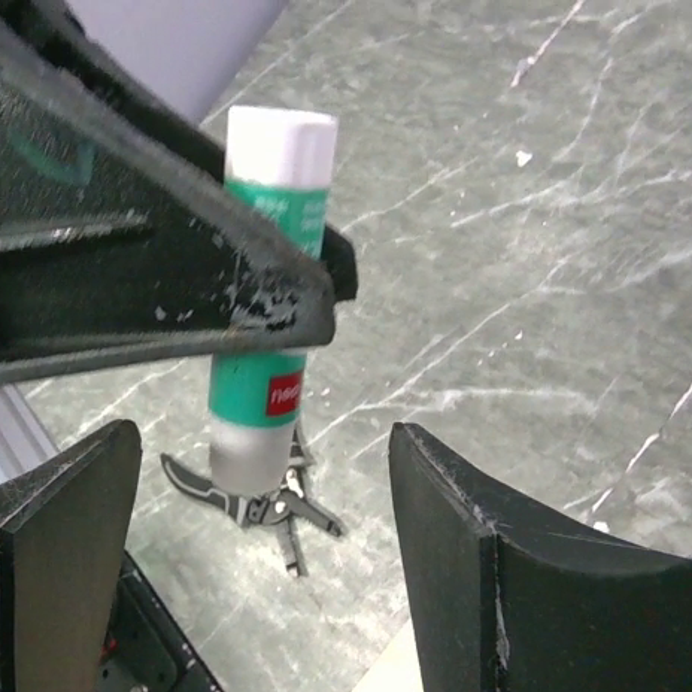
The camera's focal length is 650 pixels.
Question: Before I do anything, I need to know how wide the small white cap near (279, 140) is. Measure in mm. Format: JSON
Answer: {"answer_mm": 13}

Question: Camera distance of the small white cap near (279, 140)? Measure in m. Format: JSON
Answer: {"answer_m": 0.109}

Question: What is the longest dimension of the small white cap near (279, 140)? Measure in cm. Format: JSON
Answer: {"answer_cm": 1.9}

